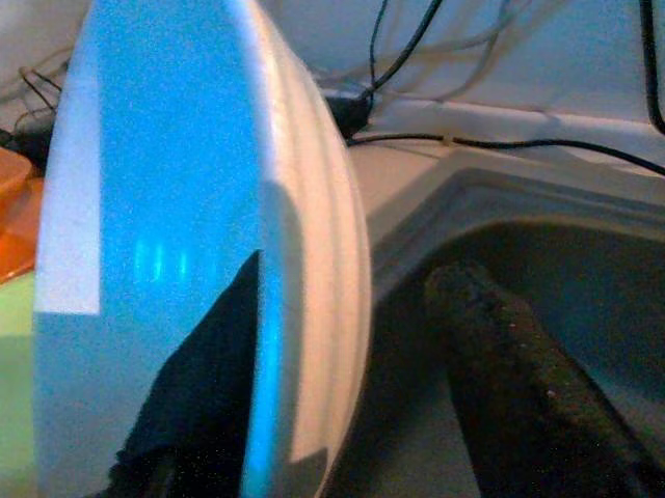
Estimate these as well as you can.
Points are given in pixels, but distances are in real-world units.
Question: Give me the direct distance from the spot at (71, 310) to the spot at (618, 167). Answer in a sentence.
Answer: The vector from the spot at (71, 310) to the spot at (618, 167) has a length of 41.7cm.

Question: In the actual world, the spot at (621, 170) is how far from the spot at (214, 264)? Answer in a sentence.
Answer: Measured point to point, the spot at (621, 170) and the spot at (214, 264) are 36.3cm apart.

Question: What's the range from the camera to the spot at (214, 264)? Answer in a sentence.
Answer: The picture puts the spot at (214, 264) at a depth of 16.9cm.

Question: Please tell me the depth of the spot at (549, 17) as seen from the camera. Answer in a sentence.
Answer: The camera is separated from the spot at (549, 17) by 33.7cm.

